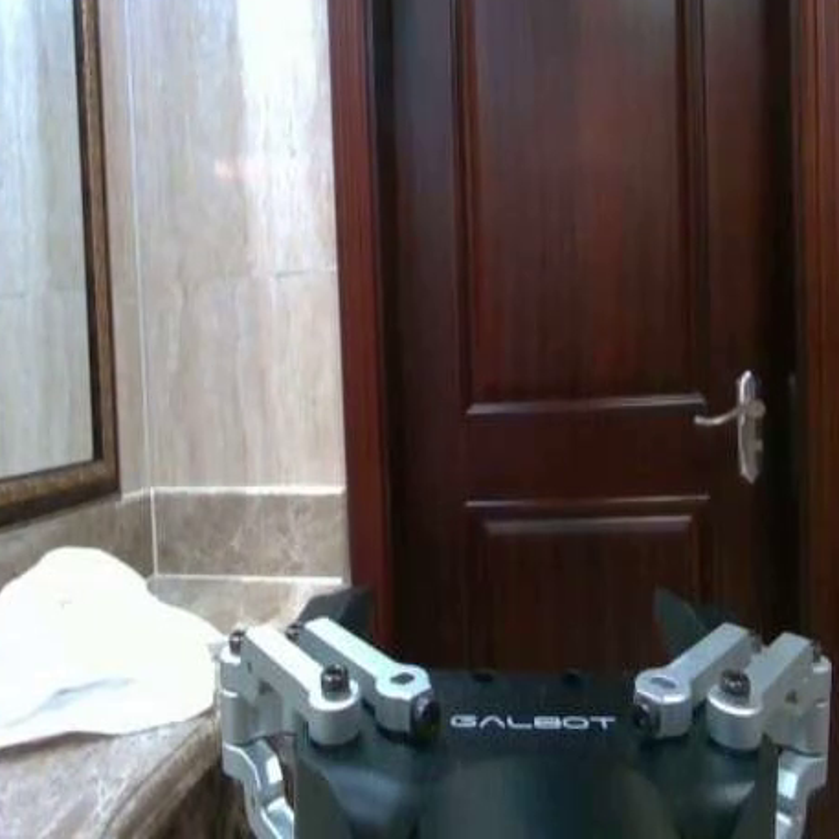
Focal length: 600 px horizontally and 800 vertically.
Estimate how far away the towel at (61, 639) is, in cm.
65.9
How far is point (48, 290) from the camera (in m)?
1.130
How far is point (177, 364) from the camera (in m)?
1.105
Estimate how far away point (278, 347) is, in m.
1.083
